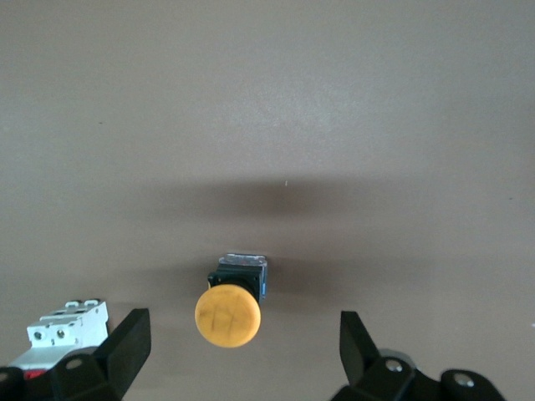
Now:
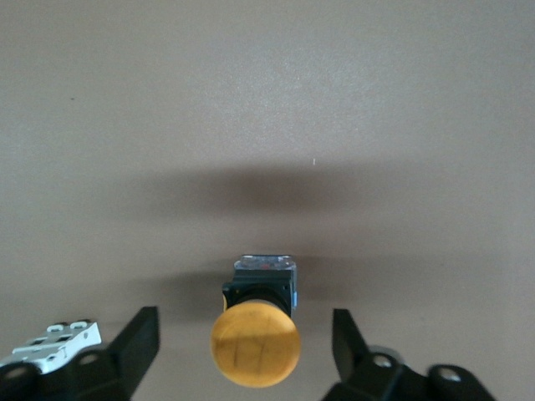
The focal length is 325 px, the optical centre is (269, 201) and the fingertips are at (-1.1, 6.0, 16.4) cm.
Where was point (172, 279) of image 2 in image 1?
[169, 269]
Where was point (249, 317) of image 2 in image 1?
[224, 295]
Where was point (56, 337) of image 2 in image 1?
[73, 310]
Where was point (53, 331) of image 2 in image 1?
[70, 306]
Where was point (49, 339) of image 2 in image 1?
[68, 311]
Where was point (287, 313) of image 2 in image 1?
[254, 296]
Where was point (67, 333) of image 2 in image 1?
[82, 308]
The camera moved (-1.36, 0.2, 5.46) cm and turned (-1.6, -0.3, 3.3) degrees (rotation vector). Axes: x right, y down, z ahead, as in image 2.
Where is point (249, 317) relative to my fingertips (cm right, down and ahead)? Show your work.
Same point in image 1: (224, 295)
Lens distortion: small
With the camera's turn undone = (224, 295) rotated by (1.6, 0.3, -3.3) degrees = (231, 288)
Disparity in y = 288 - 317 = -29 px
Pixels from centre = 288 - 201 = 87 px
Depth = (focal length * move down - pixels from centre * move ahead) / disparity = (325 * 0.2 - 87 * 5.46) / (-29) = (65 - 475.02) / (-29) = -410.02 / (-29) = 14.1 cm
Right of the camera = (x - centre x) * depth / focal length = (249 - 269) * 14.1 / 325 = -0.9 cm
Down from the camera = (y - centre y) * depth / focal length = (317 - 201) * 14.1 / 325 = 5.0 cm
Offset = (right, down, depth) - fingertips = (-0.9, 5.0, 14.1) - (-1.1, 6.0, 16.4) = (0.2, -1.0, -2.3) cm
Between the fingers? maybe
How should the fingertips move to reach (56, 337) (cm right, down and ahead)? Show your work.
Same point in image 1: (73, 310)
Lens distortion: small
With the camera's turn undone = (73, 310) rotated by (1.6, 0.3, -3.3) degrees = (83, 311)
Disparity in x = 83 - 56 = 27 px
Pixels from centre = 83 - 269 = -186 px
Depth = (focal length * move right - pixels from centre * move ahead) / disparity = (325 * (-1.36) - (-186) * 5.46) / 27 = (-442 - (-1015.56)) / 27 = 573.56 / 27 = 21.2 cm
Right of the camera ~ -14.1 cm
Down from the camera ~ 8.9 cm
Offset = (right, down, depth) - fingertips = (-14.1, 8.9, 21.2) - (-1.1, 6.0, 16.4) = (-13.0, 2.9, 4.8) cm
Between the fingers? no
